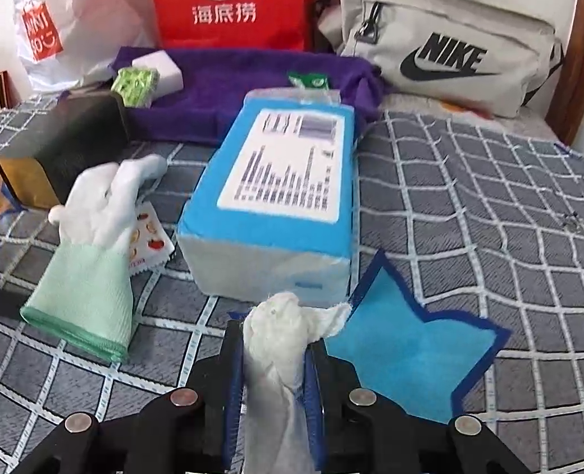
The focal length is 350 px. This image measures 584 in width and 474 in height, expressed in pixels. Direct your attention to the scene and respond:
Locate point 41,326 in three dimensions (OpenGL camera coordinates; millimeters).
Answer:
(-147, -52, -160)

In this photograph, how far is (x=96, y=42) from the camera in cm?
39.3

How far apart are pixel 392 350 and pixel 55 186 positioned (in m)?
0.277

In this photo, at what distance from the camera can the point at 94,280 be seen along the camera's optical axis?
0.171 m

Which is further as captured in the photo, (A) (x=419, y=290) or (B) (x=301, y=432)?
(A) (x=419, y=290)

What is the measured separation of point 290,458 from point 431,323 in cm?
12.7

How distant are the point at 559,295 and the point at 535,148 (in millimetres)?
247

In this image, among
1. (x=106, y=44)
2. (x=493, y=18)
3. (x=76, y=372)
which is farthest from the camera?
(x=106, y=44)

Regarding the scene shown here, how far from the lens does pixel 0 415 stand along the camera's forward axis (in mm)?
133

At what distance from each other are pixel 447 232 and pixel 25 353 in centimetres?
30.7

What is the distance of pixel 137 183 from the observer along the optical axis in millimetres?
219

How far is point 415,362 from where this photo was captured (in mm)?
172

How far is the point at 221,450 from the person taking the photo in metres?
0.063

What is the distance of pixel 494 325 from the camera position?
0.184 m

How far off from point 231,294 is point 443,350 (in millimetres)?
128

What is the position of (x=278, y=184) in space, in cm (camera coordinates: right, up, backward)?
(-0.7, 2.9, -19.1)

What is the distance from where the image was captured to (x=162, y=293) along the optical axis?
0.672 feet

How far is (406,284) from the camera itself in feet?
0.704

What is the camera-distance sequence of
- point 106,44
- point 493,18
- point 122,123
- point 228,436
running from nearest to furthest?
point 228,436 < point 122,123 < point 493,18 < point 106,44

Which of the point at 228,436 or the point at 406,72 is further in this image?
the point at 406,72

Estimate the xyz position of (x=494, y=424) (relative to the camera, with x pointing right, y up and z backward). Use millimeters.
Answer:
(112, -101, -145)

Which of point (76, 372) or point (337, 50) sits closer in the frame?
point (76, 372)

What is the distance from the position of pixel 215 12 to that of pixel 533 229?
0.470m
